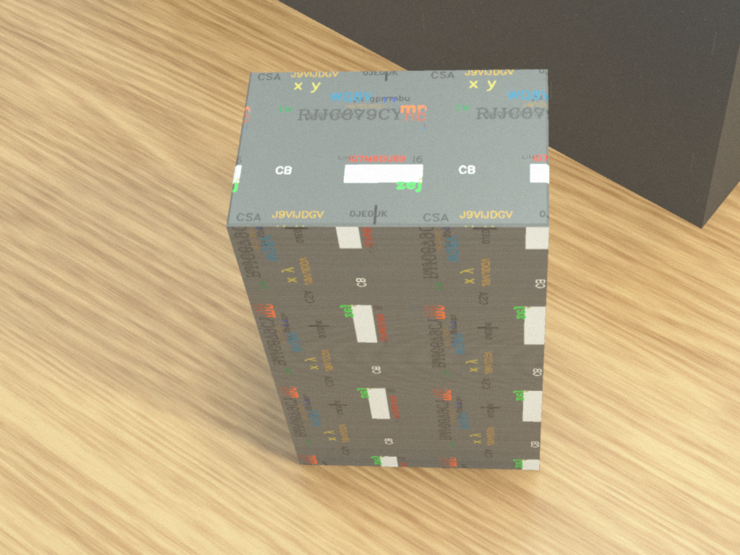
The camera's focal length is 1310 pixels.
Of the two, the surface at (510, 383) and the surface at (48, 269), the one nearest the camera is the surface at (510, 383).
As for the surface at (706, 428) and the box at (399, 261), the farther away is the surface at (706, 428).
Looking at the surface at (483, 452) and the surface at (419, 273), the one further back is the surface at (483, 452).
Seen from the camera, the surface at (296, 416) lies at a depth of 492 millimetres.
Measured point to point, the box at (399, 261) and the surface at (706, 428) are 186 millimetres apart.
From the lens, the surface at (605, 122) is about 566 millimetres away.
